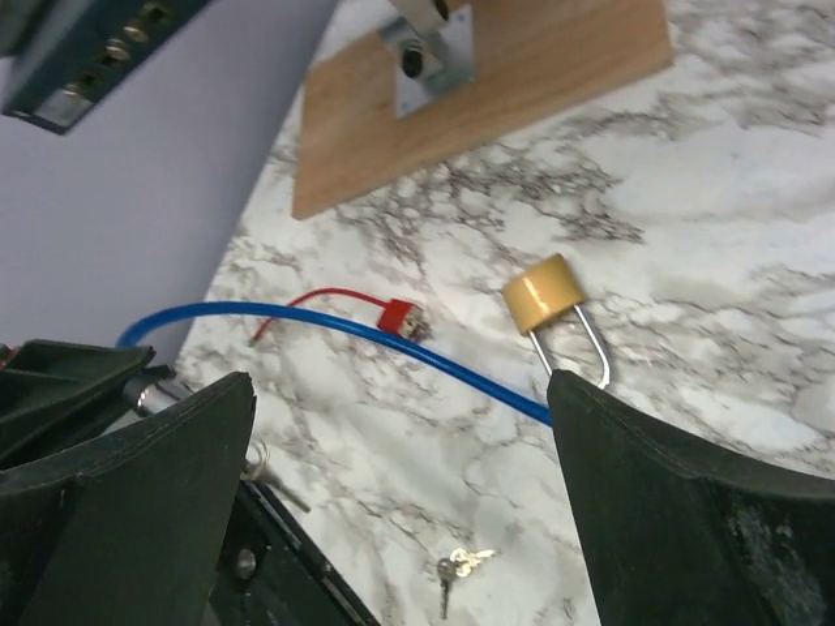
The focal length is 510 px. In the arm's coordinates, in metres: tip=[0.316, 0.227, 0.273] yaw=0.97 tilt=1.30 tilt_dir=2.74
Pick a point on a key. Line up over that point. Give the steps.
Key: at (448, 570)
Spot straight below the gripper: (641, 451)
Error right in the picture ≈ -0.163 m
Error up in the picture ≈ -0.080 m
Picture right, in the arm's axes = (cos(yaw), sin(yaw)) = (cos(0.97), sin(0.97)) = (0.565, 0.825)
Picture up, in the arm's axes = (-sin(yaw), cos(yaw)) = (-0.825, 0.565)
Move = error right × picture right + error up × picture up = -0.163 × (0.565, 0.825) + (-0.080) × (-0.825, 0.565) = (-0.026, -0.180) m
Goal = tip + move = (0.316, 0.227) + (-0.026, -0.180) = (0.290, 0.047) m
Length of the move = √((-0.026)² + (-0.180)²) = 0.182 m
Lined up before moving (within 0.02 m)? 0.182 ≥ 0.02, so no
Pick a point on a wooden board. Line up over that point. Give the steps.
Wooden board: at (549, 55)
Spot straight below the gripper: (641, 451)
Error right in the picture ≈ -0.015 m
Error up in the picture ≈ 0.342 m
Picture right, in the arm's axes = (cos(yaw), sin(yaw)) = (cos(0.97), sin(0.97)) = (0.565, 0.825)
Picture up, in the arm's axes = (-sin(yaw), cos(yaw)) = (-0.825, 0.565)
Move = error right × picture right + error up × picture up = -0.015 × (0.565, 0.825) + 0.342 × (-0.825, 0.565) = (-0.291, 0.181) m
Goal = tip + move = (0.316, 0.227) + (-0.291, 0.181) = (0.025, 0.408) m
Length of the move = √((-0.291)² + 0.181²) = 0.343 m
Lined up before moving (within 0.02 m)? 0.343 ≥ 0.02, so no
